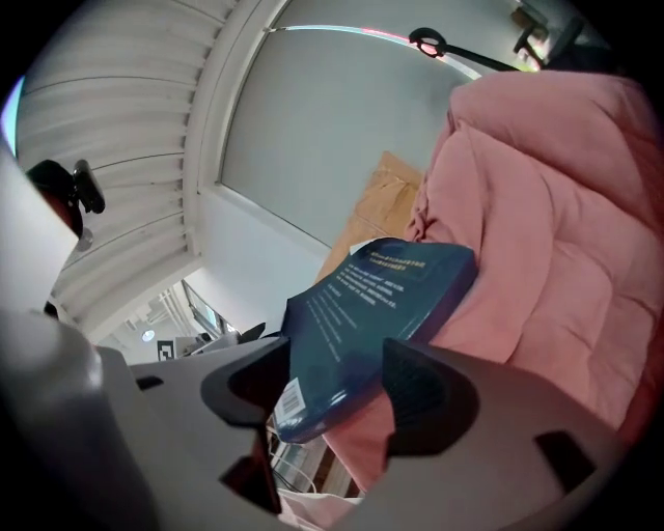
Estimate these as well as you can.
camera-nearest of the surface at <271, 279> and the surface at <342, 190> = surface at <342, 190>
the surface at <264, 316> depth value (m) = 1.8
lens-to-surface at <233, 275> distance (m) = 1.7
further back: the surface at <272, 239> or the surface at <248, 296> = surface at <248, 296>
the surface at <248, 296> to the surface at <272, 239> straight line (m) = 1.0
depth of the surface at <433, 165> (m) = 0.2
